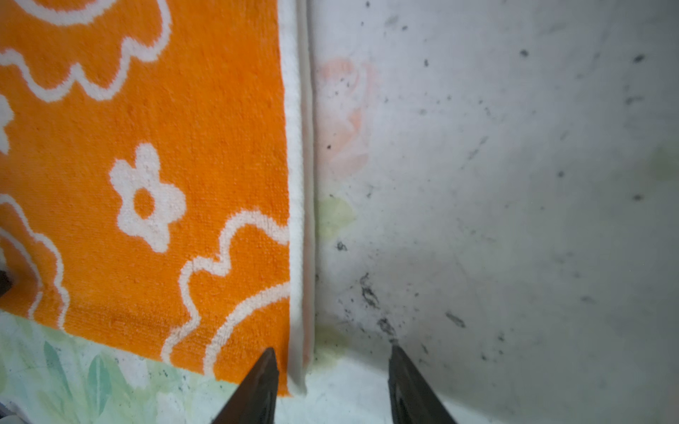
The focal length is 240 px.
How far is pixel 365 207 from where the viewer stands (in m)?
0.095

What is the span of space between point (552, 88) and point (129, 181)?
180mm

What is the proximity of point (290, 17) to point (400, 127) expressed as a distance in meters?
0.053

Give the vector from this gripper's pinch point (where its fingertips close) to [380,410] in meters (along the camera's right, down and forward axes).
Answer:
(0.023, 0.028, 0.013)

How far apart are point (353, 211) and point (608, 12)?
90 mm

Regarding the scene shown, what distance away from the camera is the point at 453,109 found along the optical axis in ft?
0.265

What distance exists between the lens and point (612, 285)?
7.5 cm

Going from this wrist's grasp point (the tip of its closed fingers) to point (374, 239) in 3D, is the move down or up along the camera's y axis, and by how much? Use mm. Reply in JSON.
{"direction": "up", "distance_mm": 45}

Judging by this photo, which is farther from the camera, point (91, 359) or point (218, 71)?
point (91, 359)

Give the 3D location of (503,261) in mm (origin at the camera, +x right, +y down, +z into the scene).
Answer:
(60, 12, 83)

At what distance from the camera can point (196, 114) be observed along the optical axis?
10.3 centimetres

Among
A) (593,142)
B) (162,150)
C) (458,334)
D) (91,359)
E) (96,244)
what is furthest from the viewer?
(91,359)

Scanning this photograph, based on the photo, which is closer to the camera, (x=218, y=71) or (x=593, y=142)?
(x=593, y=142)

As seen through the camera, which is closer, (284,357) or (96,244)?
(284,357)

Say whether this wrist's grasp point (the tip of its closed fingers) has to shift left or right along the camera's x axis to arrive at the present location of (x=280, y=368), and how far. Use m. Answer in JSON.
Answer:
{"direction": "left", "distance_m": 0.022}

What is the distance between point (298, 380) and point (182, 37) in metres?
0.143

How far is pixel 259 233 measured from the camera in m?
0.104

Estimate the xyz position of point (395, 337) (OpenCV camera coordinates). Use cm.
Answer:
(2.6, 4.4, 10.0)

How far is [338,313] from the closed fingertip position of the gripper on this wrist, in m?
0.018

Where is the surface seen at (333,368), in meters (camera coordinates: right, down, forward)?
(0.000, 0.063, 0.111)

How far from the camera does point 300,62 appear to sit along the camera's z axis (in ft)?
0.282

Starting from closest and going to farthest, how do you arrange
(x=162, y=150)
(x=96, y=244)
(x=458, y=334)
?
(x=458, y=334) < (x=162, y=150) < (x=96, y=244)

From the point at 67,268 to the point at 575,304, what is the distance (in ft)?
0.861

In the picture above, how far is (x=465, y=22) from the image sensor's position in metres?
0.076

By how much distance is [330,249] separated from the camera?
102 millimetres

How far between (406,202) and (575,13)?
67 mm

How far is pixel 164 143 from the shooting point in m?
0.111
